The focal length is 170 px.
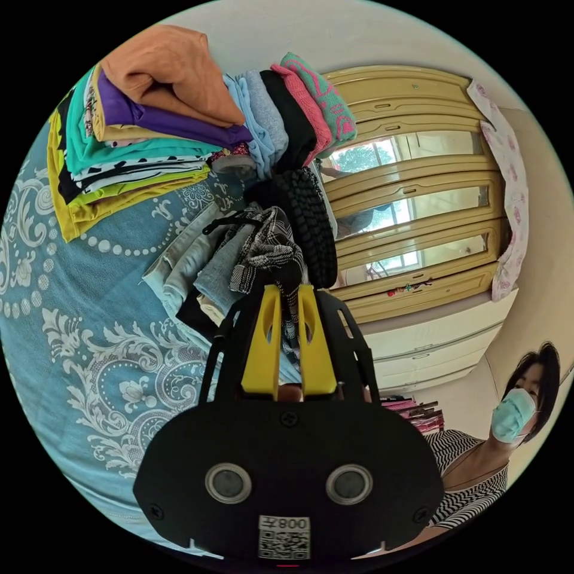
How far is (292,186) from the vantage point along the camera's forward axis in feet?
1.594

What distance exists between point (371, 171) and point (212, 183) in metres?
0.884

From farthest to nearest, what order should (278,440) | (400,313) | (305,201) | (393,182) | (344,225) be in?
(400,313)
(344,225)
(393,182)
(305,201)
(278,440)

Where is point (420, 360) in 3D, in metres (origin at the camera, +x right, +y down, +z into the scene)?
(1.847, 0.959, 1.856)

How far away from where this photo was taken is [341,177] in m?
0.863

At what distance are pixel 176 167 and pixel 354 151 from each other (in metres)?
1.005

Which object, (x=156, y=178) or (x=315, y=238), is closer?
(x=156, y=178)

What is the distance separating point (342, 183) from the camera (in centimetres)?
87.5

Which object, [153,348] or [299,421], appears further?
[153,348]

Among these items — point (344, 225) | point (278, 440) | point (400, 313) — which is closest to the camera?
point (278, 440)

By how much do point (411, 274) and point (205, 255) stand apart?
5.220 feet

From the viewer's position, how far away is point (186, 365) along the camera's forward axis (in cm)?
25.8

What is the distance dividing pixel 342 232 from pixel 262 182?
81.5cm

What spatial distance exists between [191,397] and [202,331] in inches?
5.55

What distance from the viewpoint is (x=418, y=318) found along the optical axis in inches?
59.70

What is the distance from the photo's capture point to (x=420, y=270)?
4.117 feet

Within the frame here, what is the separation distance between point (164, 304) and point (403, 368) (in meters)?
2.782

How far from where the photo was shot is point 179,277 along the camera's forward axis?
23.4cm

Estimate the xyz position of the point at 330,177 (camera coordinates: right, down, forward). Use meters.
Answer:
(0.255, -0.715, 0.894)

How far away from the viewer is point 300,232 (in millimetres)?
550

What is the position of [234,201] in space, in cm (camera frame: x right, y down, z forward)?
(-18.7, -30.7, 50.1)

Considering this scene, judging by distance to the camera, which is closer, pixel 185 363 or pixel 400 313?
pixel 185 363

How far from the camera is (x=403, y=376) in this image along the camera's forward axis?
2114 mm
